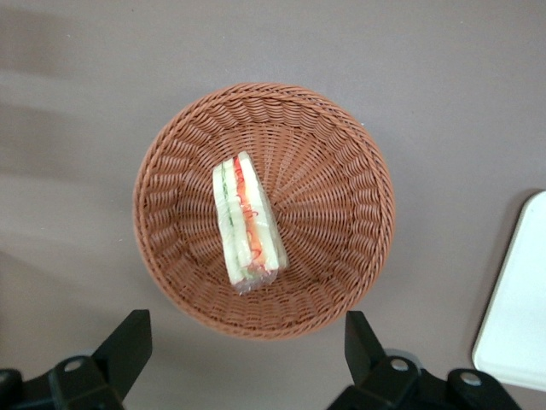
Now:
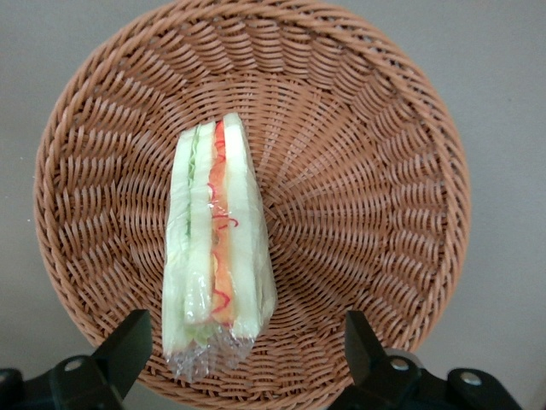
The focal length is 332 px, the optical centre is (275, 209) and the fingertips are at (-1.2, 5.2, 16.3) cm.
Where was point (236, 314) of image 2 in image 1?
[265, 258]
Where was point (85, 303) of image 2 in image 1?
[171, 282]
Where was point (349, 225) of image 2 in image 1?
[326, 207]
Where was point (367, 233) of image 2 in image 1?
[338, 210]
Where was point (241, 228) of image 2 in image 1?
[260, 215]
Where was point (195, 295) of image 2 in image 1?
[243, 253]
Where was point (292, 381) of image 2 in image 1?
[307, 312]
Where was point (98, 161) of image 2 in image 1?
[165, 194]
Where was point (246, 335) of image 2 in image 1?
[272, 268]
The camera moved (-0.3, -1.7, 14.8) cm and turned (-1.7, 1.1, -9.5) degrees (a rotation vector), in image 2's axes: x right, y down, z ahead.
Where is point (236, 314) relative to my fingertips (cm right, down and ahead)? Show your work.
Same point in image 1: (265, 258)
Lens distortion: small
Corrected for the turn = (265, 258) rotated by (1.7, -1.1, 9.5) degrees = (252, 245)
Shift in y = 245 - 314 = -69 px
Pixels from centre = 245 - 209 = 36 px
Depth = (focal length * move down - pixels from centre * move ahead) / shift = (332 * (-1.7) - 36 * 14.8) / (-69) = (-564.4 - 532.8) / (-69) = -1097.2 / (-69) = 15.9 cm
Right of the camera = (x - centre x) * depth / focal length = (236 - 275) * 15.9 / 332 = -1.9 cm
Down from the camera = (y - centre y) * depth / focal length = (314 - 209) * 15.9 / 332 = 5.0 cm
Offset = (right, down, depth) - fingertips = (-1.9, 5.0, 15.9) - (-1.2, 5.2, 16.3) = (-0.7, -0.2, -0.4) cm
Between the fingers? yes
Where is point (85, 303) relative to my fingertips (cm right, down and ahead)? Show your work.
Same point in image 1: (171, 282)
Lens distortion: small
Corrected for the turn = (171, 282) rotated by (1.7, -1.1, 9.5) degrees = (155, 254)
Shift in x = 155 - 85 = 70 px
Pixels from centre = 155 - 275 = -120 px
Depth = (focal length * move right - pixels from centre * move ahead) / shift = (332 * (-0.3) - (-120) * 14.8) / 70 = (-99.6 - (-1776)) / 70 = 1676.4 / 70 = 23.9 cm
Right of the camera = (x - centre x) * depth / focal length = (85 - 275) * 23.9 / 332 = -13.7 cm
Down from the camera = (y - centre y) * depth / focal length = (303 - 209) * 23.9 / 332 = 6.8 cm
Offset = (right, down, depth) - fingertips = (-13.7, 6.8, 23.9) - (-1.2, 5.2, 16.3) = (-12.5, 1.6, 7.6) cm
Between the fingers? no
